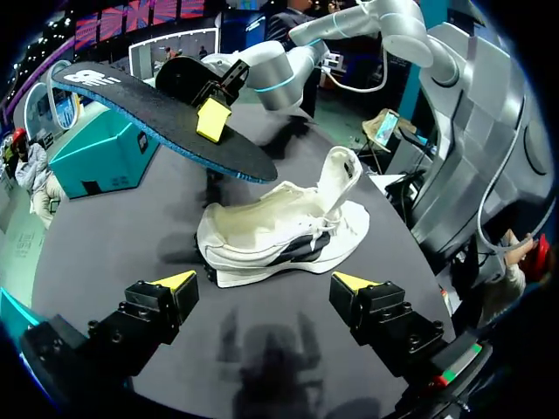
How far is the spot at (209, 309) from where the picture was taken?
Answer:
22.2 cm
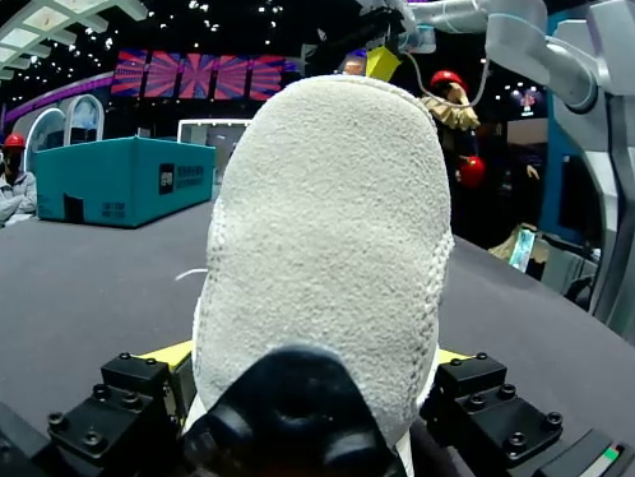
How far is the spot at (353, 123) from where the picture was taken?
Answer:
5.0 cm
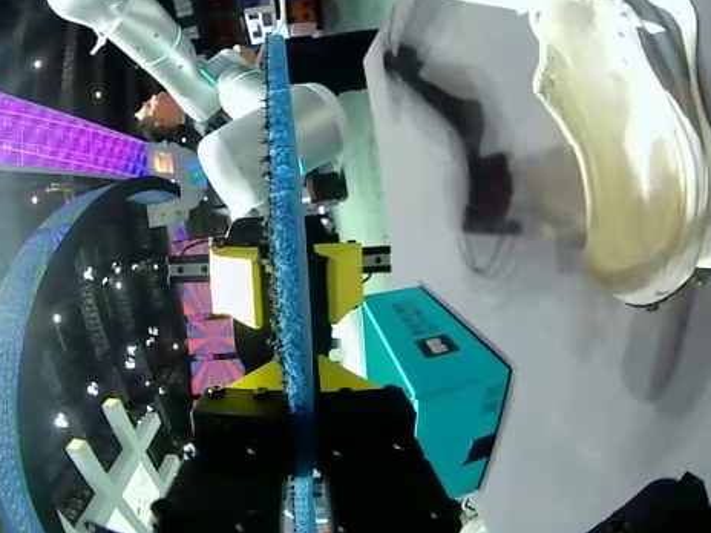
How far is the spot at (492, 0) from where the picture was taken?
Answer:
12.4 cm
